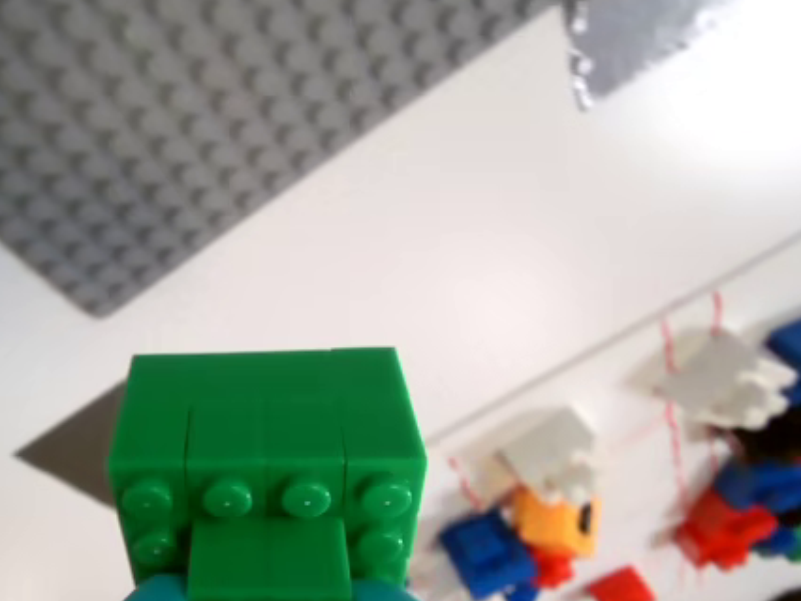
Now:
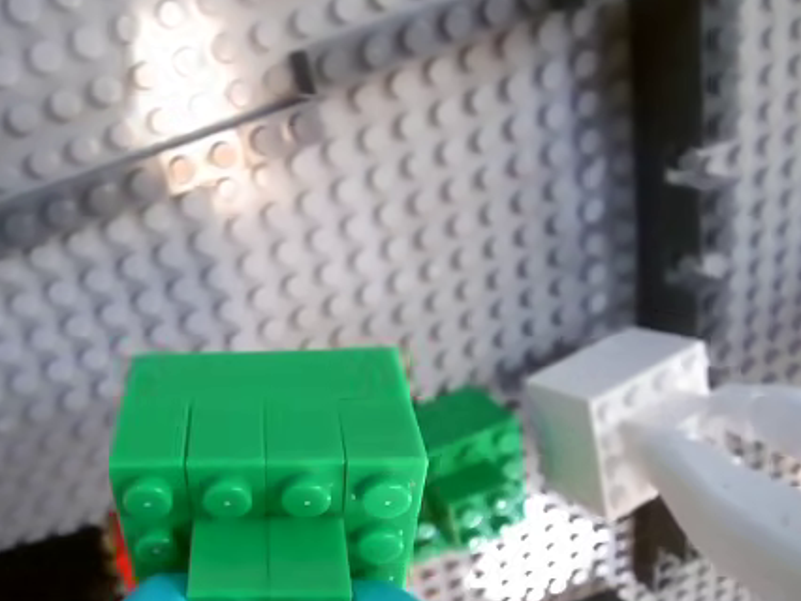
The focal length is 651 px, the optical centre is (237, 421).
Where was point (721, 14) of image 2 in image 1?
out of view
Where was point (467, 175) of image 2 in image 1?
out of view
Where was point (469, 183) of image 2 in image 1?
out of view
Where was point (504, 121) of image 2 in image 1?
out of view
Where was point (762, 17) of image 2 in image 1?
out of view
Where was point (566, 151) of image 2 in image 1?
out of view
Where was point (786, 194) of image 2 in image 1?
out of view
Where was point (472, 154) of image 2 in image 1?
out of view
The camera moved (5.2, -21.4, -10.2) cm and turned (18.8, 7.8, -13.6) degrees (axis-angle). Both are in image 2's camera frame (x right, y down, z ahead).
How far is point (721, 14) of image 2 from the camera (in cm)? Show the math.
Match in image 1: out of view, so can't triangulate
Estimated depth ≈ 11.3 cm
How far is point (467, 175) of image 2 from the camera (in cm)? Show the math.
Match in image 1: out of view, so can't triangulate
Estimated depth ≈ 13.2 cm
